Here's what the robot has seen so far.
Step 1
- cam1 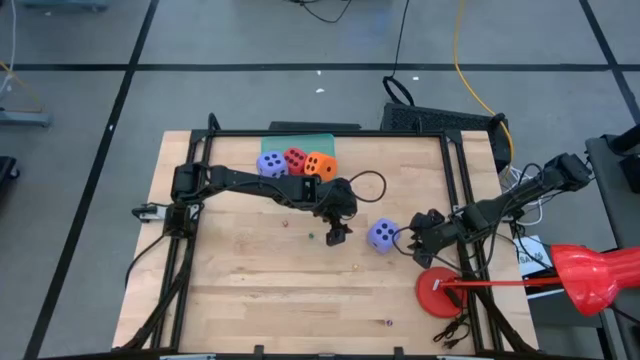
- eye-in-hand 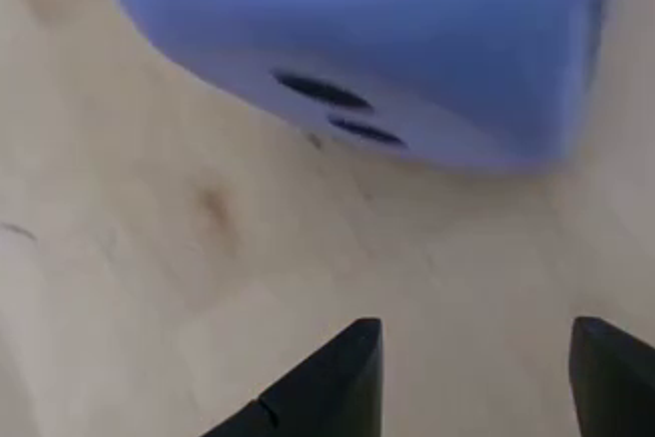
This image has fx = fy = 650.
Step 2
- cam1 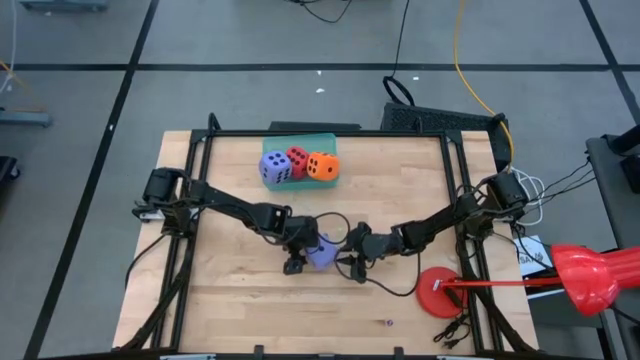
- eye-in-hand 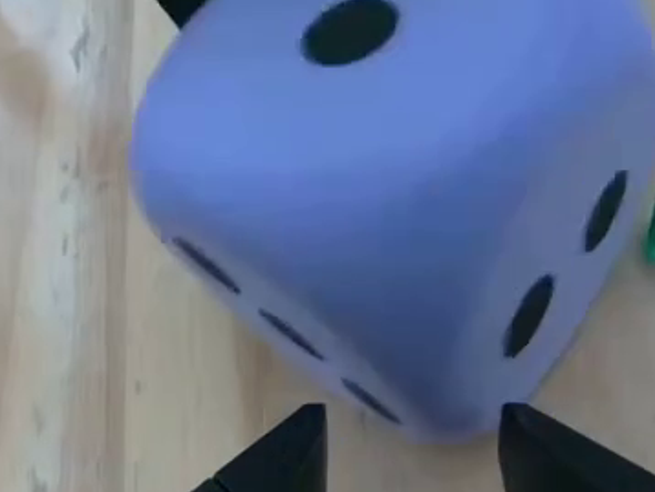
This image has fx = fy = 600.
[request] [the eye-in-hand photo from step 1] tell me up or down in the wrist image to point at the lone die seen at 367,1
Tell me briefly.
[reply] Go up.
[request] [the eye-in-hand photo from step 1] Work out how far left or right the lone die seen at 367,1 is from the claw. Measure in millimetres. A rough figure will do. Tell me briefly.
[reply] Roughly 16 mm left for the lone die seen at 367,1.
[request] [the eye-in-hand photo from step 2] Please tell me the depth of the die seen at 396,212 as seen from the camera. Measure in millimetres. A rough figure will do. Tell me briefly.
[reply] Estimated at 81 mm.
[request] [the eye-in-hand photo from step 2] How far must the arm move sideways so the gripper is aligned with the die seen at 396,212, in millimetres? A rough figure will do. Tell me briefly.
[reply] Approximately 5 mm left.
